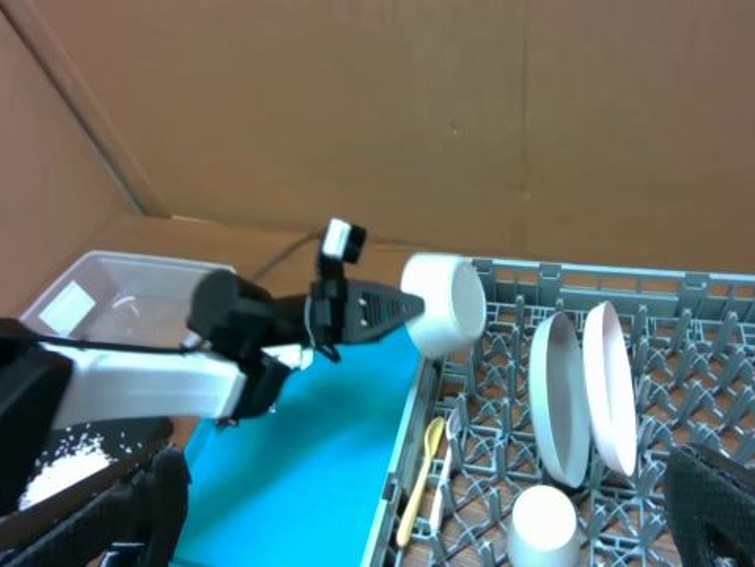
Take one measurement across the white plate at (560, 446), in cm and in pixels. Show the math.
Actual size ≈ 16.6 cm
Edges: (550, 317), (565, 484)
Apparent size = √((565 − 550)² + (484 − 317)²) = 168 px
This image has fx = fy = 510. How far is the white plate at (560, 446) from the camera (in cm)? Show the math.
Depth = focal length × actual size ÷ apparent size = 510 × 16.6 ÷ 168 = 50.4 cm
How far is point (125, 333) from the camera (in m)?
0.878
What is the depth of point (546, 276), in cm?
71.8
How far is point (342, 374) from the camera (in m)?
0.754
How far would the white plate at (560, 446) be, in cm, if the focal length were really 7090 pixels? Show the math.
Depth = focal length × actual size ÷ apparent size = 7090 × 16.6 ÷ 168 = 700.6 cm
